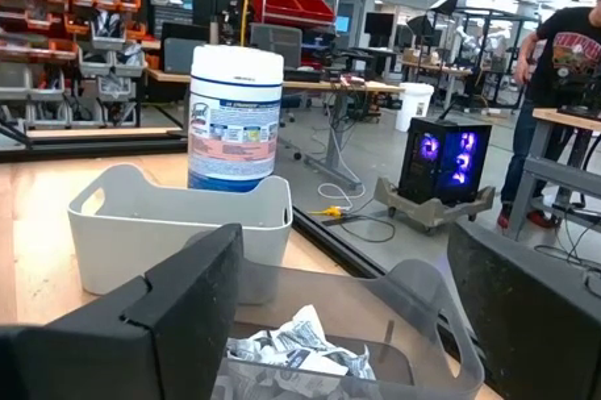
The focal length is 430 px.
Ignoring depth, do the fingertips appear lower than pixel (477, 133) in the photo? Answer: Yes.
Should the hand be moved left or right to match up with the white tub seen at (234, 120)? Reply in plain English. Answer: From the hand's current position, the white tub is to the left.
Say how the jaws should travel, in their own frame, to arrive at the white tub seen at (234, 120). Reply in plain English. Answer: In the end effector's own frame, reaching the white tub seen at (234, 120) takes a move of 0.089 m left, 0.069 m down and 0.382 m forward.
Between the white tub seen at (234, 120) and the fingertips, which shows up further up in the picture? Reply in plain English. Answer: In the picture, the white tub seen at (234, 120) appears further up.
